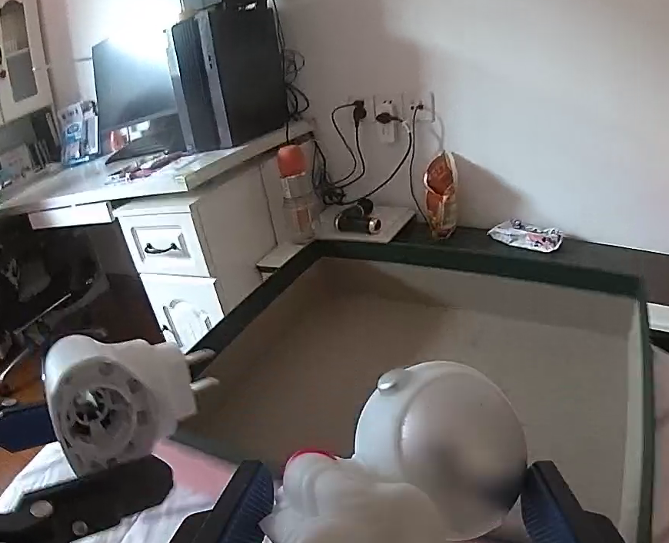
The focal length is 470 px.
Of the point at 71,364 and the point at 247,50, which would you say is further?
the point at 247,50

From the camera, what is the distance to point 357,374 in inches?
13.05

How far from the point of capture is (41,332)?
1670 millimetres

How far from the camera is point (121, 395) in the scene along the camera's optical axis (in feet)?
0.465

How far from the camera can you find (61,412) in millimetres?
128

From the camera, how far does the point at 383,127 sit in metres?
1.286

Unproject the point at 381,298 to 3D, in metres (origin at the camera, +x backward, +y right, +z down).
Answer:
(-0.412, 0.040, 0.023)

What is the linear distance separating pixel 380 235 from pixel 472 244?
0.241m

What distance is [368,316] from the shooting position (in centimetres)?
39.4

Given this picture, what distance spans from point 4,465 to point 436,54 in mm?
1917

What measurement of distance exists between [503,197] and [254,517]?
4.113ft

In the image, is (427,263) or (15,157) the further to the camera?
(15,157)

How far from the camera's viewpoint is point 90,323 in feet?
6.554

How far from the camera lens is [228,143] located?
115.9cm

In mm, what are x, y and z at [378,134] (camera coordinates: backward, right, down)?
(-1303, 116, -389)

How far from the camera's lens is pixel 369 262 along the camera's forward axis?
40.5 centimetres

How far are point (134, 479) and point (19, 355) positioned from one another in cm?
219.1

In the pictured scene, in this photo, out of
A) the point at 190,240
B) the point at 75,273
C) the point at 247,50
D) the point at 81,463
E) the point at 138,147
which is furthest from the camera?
the point at 75,273

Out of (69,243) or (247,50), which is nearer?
(247,50)

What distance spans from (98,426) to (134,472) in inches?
0.76

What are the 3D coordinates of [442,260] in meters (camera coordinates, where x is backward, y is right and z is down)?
(-0.372, 0.085, -0.009)

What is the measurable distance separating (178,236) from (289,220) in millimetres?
304

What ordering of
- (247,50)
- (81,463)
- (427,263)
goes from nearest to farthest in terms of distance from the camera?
(81,463)
(427,263)
(247,50)
